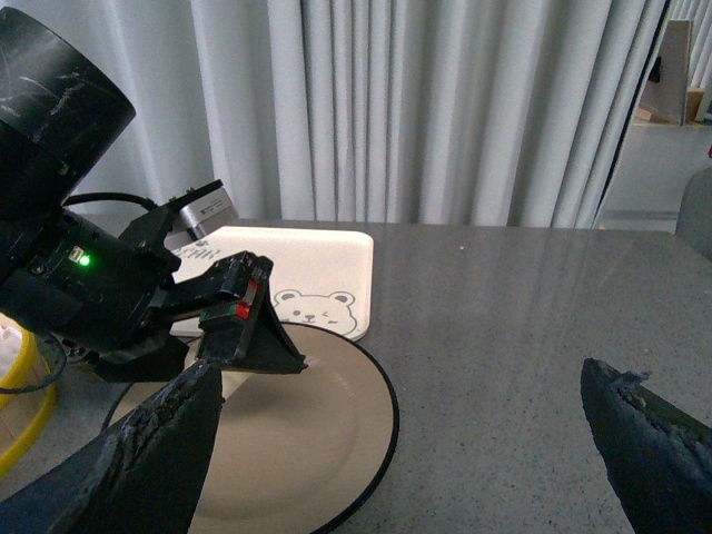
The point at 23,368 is 0.05 m above the table.
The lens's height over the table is 0.30 m.
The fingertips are 0.23 m off the table.
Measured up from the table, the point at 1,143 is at 0.26 m.
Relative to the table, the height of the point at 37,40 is 0.29 m.
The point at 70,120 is 0.26 m above the table.
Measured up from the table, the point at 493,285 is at 0.00 m.
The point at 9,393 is 0.06 m above the table.
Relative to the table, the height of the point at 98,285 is 0.18 m.
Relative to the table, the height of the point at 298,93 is 0.21 m.
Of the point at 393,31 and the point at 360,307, the point at 360,307 is lower.
